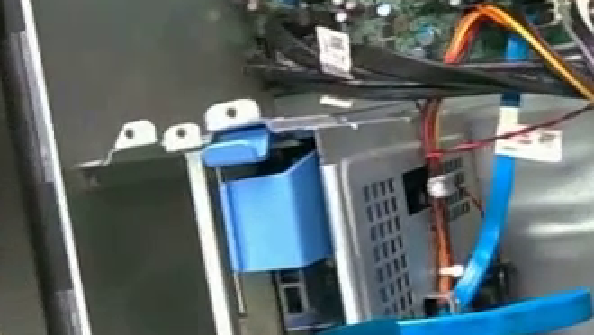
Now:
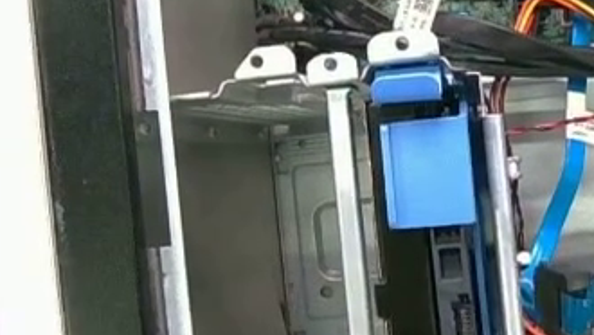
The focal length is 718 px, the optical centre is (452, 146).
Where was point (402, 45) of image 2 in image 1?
[231, 114]
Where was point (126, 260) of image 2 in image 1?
[36, 303]
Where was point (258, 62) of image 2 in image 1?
[130, 134]
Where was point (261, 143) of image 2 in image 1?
hidden
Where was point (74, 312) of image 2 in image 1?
out of view
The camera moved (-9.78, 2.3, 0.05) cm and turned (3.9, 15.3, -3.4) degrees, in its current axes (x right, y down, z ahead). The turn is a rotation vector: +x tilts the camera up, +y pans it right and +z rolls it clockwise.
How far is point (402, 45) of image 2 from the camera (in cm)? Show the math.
Same point in image 1: (231, 114)
Lens distortion: small
Without the rotation = (231, 114) rotated by (-3.9, -15.3, 3.4) degrees = (-2, 141)
Shift in x = -2 - 402 = -404 px
Pixels from centre = -2 - 452 = -454 px
Depth = (focal length × move right - pixels from centre × move ahead) / shift = (718 × (-9.78) - (-454) × 0.05) / (-404) = (-7022.04 - (-22.7)) / (-404) = -6999.34 / (-404) = 17.3 cm
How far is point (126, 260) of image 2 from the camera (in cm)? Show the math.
Same point in image 1: (36, 303)
Lens distortion: too large to triangulate
Depth by eye ≈ 16.0 cm
